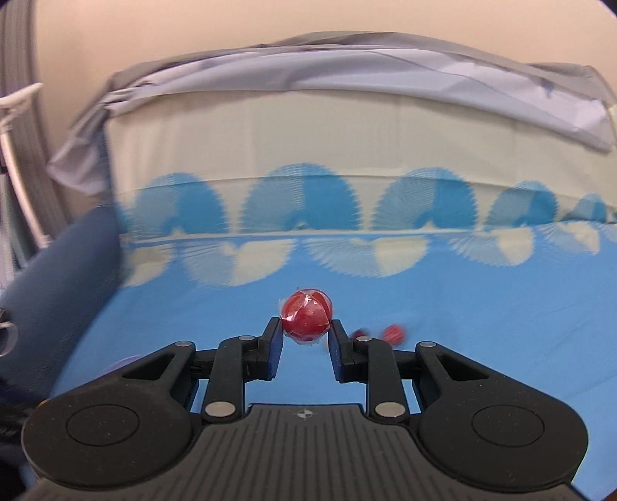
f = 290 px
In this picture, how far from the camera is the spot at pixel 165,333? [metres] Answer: 0.471 metres
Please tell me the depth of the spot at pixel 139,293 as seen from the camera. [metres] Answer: 0.574 metres
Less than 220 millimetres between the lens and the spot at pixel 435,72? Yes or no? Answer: No
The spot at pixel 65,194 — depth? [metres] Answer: 0.838 metres
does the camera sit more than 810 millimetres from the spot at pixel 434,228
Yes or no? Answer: No
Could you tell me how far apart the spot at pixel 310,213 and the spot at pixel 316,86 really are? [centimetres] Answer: 28.4 centimetres
